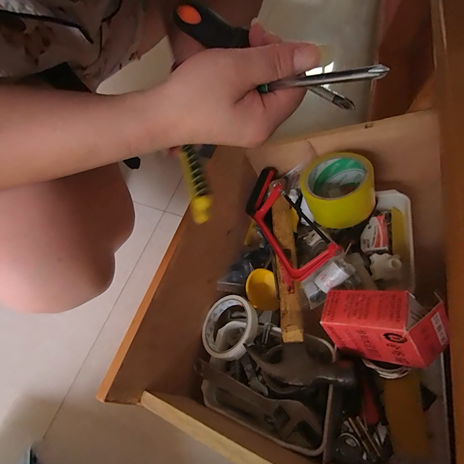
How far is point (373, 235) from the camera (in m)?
0.377
